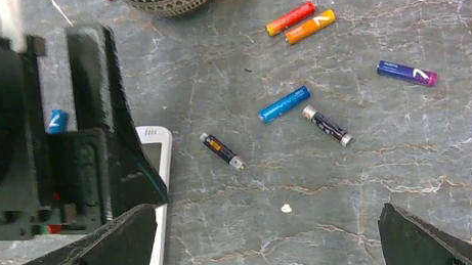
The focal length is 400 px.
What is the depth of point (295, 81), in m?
0.321
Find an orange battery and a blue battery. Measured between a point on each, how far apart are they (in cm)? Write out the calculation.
Orange battery: at (322, 20), depth ≈ 32.2 cm
Blue battery: at (290, 100), depth ≈ 30.7 cm
Difference in the image plane ≈ 7.2 cm
Depth difference = 32.2 - 30.7 = 1.5 cm
Total distance = sqrt(difference in the image plane^2 + depth difference^2) = sqrt(7.2^2 + 1.5^2) = 7.4 cm
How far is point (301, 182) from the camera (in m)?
0.296
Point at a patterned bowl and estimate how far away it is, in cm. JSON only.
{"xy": [174, 2], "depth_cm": 30.8}
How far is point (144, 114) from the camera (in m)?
0.339
